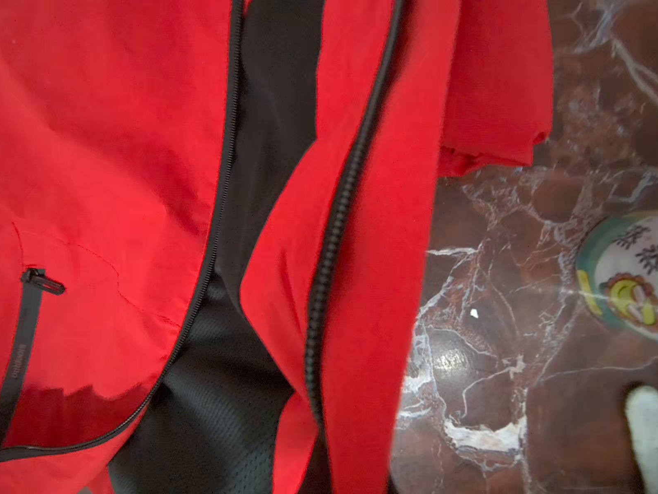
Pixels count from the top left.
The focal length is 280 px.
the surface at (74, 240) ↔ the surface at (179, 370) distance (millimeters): 131
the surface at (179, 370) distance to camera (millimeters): 207
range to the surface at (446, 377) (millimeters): 217
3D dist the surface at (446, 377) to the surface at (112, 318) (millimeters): 271
